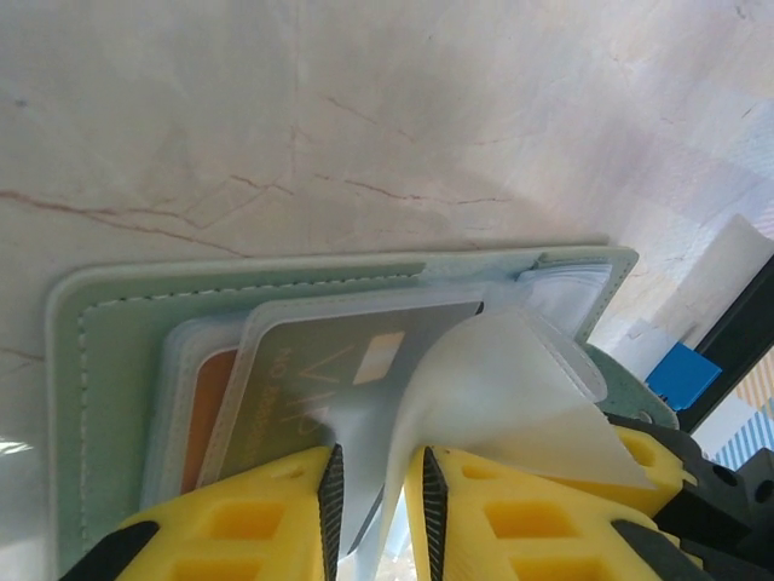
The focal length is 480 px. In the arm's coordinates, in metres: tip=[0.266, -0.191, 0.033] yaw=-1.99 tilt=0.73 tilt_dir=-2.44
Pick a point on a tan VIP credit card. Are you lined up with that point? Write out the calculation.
Tan VIP credit card: pixel (327, 375)
Where the gripper would land if it went straight down: (355, 438)
Error right in the picture ≈ -0.004 m
Error up in the picture ≈ 0.023 m
Picture right, in the arm's axes = (cos(yaw), sin(yaw)) = (cos(-1.99), sin(-1.99)) = (-0.407, -0.913)
Picture up, in the arm's axes = (-sin(yaw), cos(yaw)) = (0.913, -0.407)
Move = error right × picture right + error up × picture up = -0.004 × (-0.407, -0.913) + 0.023 × (0.913, -0.407) = (0.023, -0.006) m
Goal = tip + move = (0.266, -0.191) + (0.023, -0.006) = (0.289, -0.197) m
Distance to move = √(0.023² + (-0.006)²) = 0.024 m
Lined up (within 0.02 m)? 0.024 ≥ 0.02, so no
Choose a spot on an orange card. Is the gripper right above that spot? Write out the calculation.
Orange card: pixel (212, 400)
Where the gripper would land if it went straight down: (355, 438)
Error right in the picture ≈ -0.022 m
Error up in the picture ≈ 0.032 m
Picture right, in the arm's axes = (cos(yaw), sin(yaw)) = (cos(-1.99), sin(-1.99)) = (-0.407, -0.913)
Picture up, in the arm's axes = (-sin(yaw), cos(yaw)) = (0.913, -0.407)
Move = error right × picture right + error up × picture up = -0.022 × (-0.407, -0.913) + 0.032 × (0.913, -0.407) = (0.038, 0.007) m
Goal = tip + move = (0.266, -0.191) + (0.038, 0.007) = (0.304, -0.184) m
Distance to move = √(0.038² + 0.007²) = 0.039 m
Lined up (within 0.02 m)? 0.039 ≥ 0.02, so no
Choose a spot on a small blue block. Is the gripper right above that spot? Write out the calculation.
Small blue block: pixel (681, 373)
Where the gripper would land if it went straight down: (355, 438)
Error right in the picture ≈ 0.280 m
Error up in the picture ≈ -0.196 m, after correcting for the viewing angle (in raw pixels, the point is above the landing spot)
Picture right, in the arm's axes = (cos(yaw), sin(yaw)) = (cos(-1.99), sin(-1.99)) = (-0.407, -0.913)
Picture up, in the arm's axes = (-sin(yaw), cos(yaw)) = (0.913, -0.407)
Move = error right × picture right + error up × picture up = 0.280 × (-0.407, -0.913) + (-0.196) × (0.913, -0.407) = (-0.293, -0.176) m
Goal = tip + move = (0.266, -0.191) + (-0.293, -0.176) = (-0.027, -0.367) m
Distance to move = √((-0.293)² + (-0.176)²) = 0.342 m
Lined up (within 0.02 m)? 0.342 ≥ 0.02, so no
